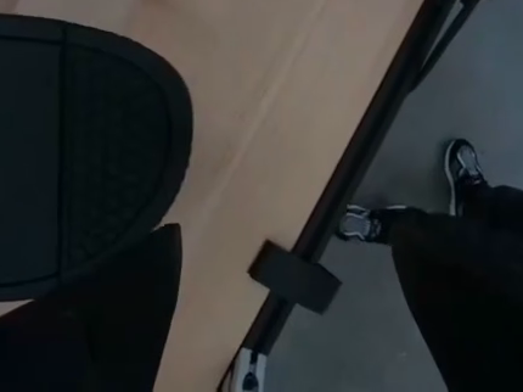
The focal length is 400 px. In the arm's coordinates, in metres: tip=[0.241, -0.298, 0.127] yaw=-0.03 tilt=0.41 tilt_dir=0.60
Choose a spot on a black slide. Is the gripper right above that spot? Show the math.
Black slide: pixel (28, 110)
Going straight down, the gripper lands at: (199, 186)
Offset right in the image: about -0.072 m
Offset up in the image: about 0.039 m
Image right, in the arm's axes = (cos(yaw), sin(yaw)) = (cos(-0.03), sin(-0.03)) = (1.000, -0.030)
Image up, in the arm's axes = (-sin(yaw), cos(yaw)) = (0.030, 1.000)
Move = offset right * image right + offset up * image up = -0.072 * (1.000, -0.030) + 0.039 * (0.030, 1.000) = (-0.071, 0.041) m
Target = tip + move = (0.241, -0.298) + (-0.071, 0.041) = (0.170, -0.257) m
Distance to move = sqrt((-0.071)^2 + 0.041^2) = 0.082 m
Lined up (within 0.02 m)? 0.082 >= 0.02, so no
